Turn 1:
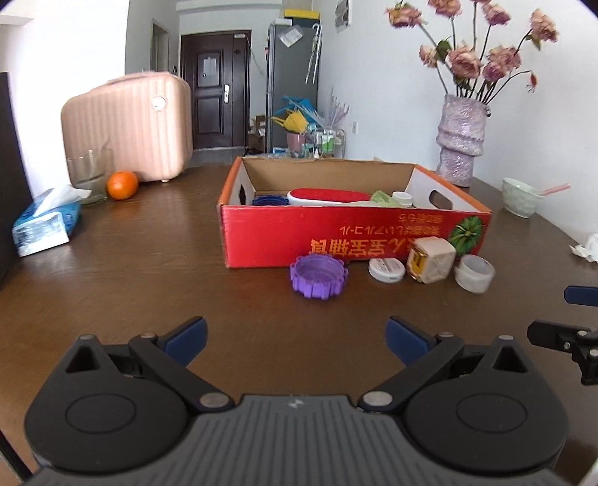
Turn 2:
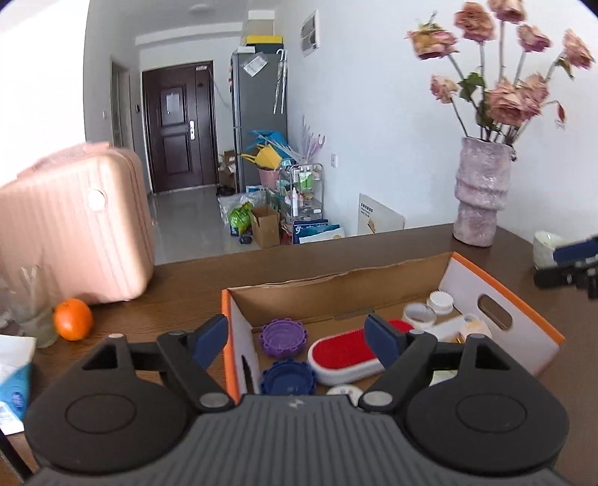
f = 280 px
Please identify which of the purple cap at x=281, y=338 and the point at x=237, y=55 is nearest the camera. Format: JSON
{"result": "purple cap at x=281, y=338"}
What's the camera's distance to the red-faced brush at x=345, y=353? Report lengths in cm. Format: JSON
{"result_cm": 26.9}
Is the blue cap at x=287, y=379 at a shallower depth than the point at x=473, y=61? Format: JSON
{"result": true}
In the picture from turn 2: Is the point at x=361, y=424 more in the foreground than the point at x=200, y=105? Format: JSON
{"result": true}
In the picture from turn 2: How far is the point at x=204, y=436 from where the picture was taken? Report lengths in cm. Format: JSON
{"result_cm": 4.5}
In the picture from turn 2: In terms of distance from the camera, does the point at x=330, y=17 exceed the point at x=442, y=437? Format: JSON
{"result": true}
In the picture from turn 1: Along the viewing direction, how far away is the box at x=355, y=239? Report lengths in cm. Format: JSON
{"result_cm": 28.8}
